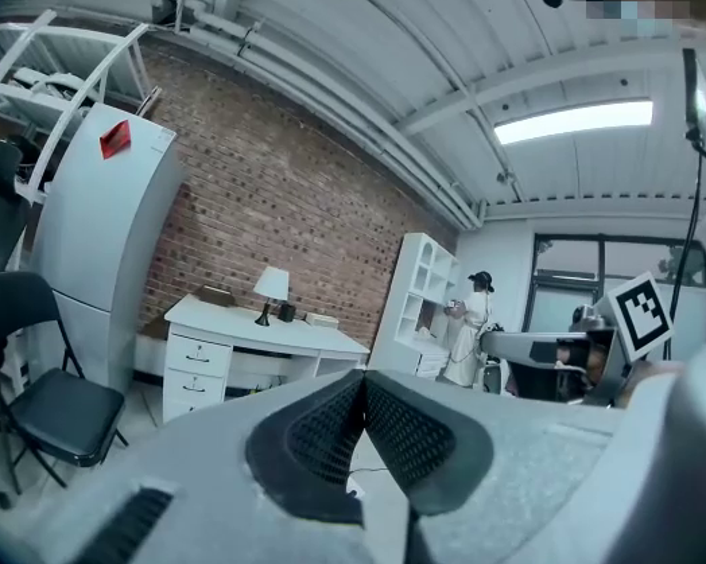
Query: What depth does the camera see pixel column 497, row 251 at? Roughly is fine. Don't use digits.
Result: Two hundred fifty-six centimetres.
Query: depth from camera for pixel column 388, row 93
Roughly is fine. Don't use digits.
Result: One hundred forty-six centimetres.
Query: Taking pixel column 520, row 119 as the closer one, how much farther is pixel column 538, row 233? Roughly is fine. Don't use digits.
Result: One hundred thirty-five centimetres.
Query: I want to know how far pixel column 264, row 252 is from the camera. Roughly is fine. Don't use digits.
Result: One hundred fifty-one centimetres.
